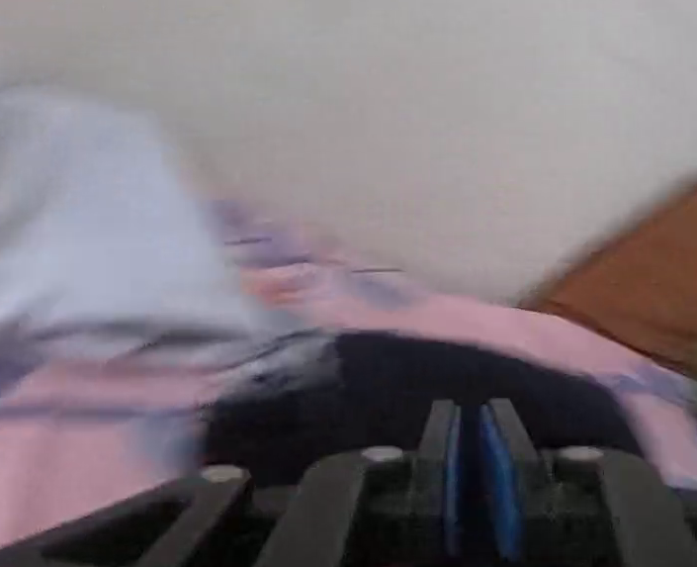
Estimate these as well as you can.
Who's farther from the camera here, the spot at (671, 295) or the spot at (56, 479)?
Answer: The spot at (671, 295)
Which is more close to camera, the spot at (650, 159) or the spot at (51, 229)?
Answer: The spot at (51, 229)
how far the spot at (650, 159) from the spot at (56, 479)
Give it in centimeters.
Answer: 49.7cm
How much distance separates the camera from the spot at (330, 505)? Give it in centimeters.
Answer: 8.8cm
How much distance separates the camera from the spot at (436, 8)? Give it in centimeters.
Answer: 47.5cm
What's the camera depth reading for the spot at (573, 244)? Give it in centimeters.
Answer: 59.6cm
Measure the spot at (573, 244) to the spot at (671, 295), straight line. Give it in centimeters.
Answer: 10.7cm
